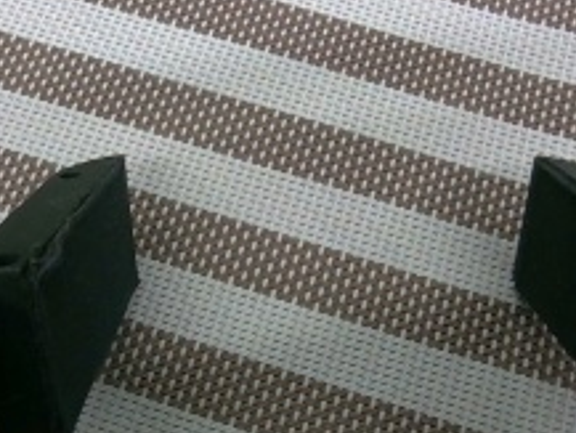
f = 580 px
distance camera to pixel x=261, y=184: 13.7 centimeters
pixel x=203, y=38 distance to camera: 14.7 centimeters
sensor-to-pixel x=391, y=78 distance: 14.3 centimeters
